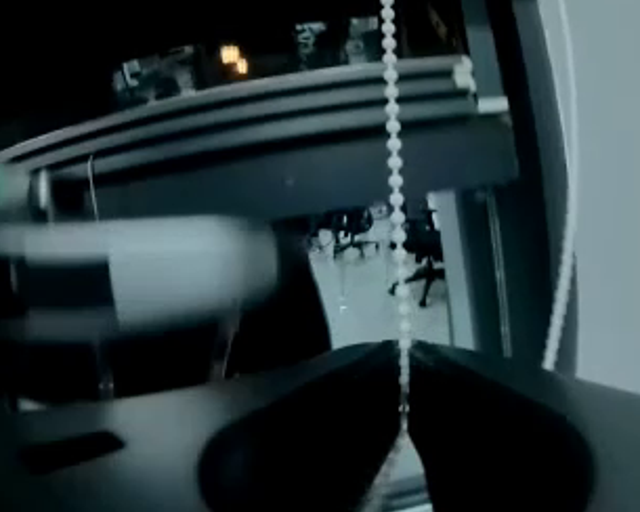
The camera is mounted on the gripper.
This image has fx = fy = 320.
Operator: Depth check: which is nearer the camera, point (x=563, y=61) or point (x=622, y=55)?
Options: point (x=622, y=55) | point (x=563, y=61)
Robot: point (x=622, y=55)
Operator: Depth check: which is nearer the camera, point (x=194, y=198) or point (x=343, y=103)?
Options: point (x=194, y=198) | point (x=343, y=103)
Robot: point (x=343, y=103)
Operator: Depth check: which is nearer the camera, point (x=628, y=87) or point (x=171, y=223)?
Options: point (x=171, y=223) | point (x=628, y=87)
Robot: point (x=171, y=223)
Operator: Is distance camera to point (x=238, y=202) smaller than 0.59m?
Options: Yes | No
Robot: Yes
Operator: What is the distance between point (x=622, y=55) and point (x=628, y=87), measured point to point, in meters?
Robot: 0.024m
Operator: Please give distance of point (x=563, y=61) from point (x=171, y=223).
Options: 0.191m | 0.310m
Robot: 0.310m
